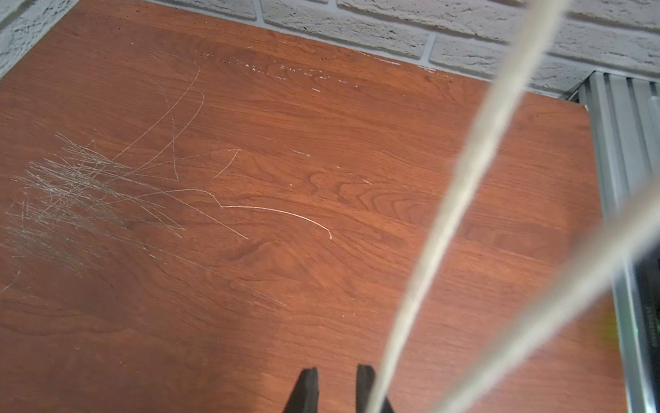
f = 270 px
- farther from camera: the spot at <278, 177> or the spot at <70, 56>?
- Looks like the spot at <70, 56>.
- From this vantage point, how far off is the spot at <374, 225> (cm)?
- Looks like 27.4 centimeters.
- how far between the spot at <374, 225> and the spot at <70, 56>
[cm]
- They're about 42.6 centimeters apart.
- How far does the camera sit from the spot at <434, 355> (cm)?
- 22.6 centimeters or so.
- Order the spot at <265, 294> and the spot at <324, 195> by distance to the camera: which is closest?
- The spot at <265, 294> is the nearer one.
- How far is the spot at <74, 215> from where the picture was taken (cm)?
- Its depth is about 27.2 centimeters.
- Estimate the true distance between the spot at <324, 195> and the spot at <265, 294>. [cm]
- 10.7 centimeters
